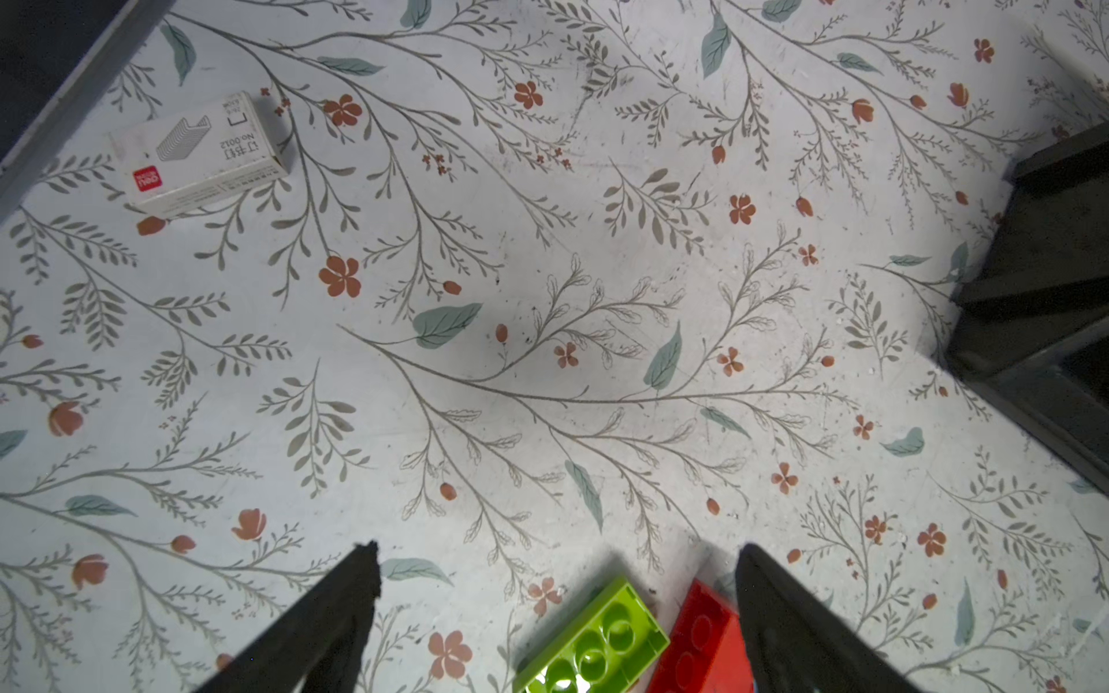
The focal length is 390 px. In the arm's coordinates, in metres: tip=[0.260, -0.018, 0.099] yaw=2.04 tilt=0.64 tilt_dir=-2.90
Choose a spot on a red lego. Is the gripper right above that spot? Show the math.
Red lego: at (702, 662)
Going straight down, the gripper lands at: (523, 491)
Error right in the picture ≈ 0.072 m
Error up in the picture ≈ -0.061 m
Picture right, in the arm's axes = (cos(yaw), sin(yaw)) = (cos(2.04), sin(2.04)) = (-0.452, 0.892)
Picture up, in the arm's axes = (-sin(yaw), cos(yaw)) = (-0.892, -0.452)
Move = error right × picture right + error up × picture up = 0.072 × (-0.452, 0.892) + (-0.061) × (-0.892, -0.452) = (0.022, 0.092) m
Goal = tip + move = (0.260, -0.018) + (0.022, 0.092) = (0.282, 0.074) m
Distance to move = √(0.022² + 0.092²) = 0.095 m
Lined up (within 0.02 m)? 0.095 ≥ 0.02, so no
